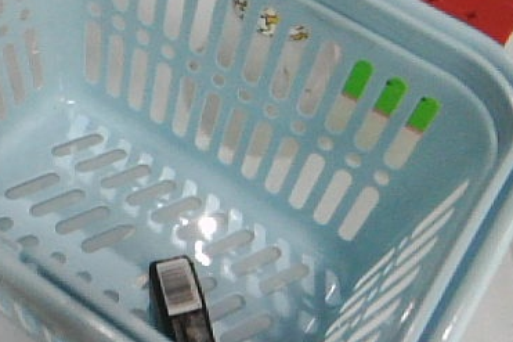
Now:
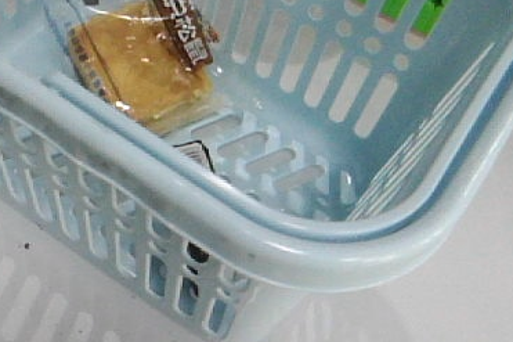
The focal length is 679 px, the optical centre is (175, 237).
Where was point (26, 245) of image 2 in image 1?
out of view
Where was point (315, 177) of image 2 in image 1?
[301, 277]
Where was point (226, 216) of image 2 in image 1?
out of view
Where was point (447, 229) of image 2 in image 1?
out of view
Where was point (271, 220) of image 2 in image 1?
out of view
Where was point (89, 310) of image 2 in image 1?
out of view
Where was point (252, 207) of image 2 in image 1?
out of view
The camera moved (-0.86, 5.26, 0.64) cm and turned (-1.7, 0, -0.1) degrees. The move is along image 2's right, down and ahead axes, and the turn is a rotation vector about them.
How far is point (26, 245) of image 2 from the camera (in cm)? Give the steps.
In image 1: out of view, so can't triangulate
Estimated depth: about 40.8 cm
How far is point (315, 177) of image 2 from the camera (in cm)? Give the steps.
In image 1: (301, 277)
Lens distortion: small
Without the rotation = (301, 277) rotated by (1.7, 0, 0.1) degrees = (301, 257)
Shift in y = 257 - 177 = 80 px
Pixels from centre = 257 - 237 = 20 px
Depth = (focal length * move down - pixels from centre * move ahead) / shift = (679 * 5.26 - 20 * 0.64) / 80 = (3571.54 - 12.8) / 80 = 3558.74 / 80 = 44.5 cm
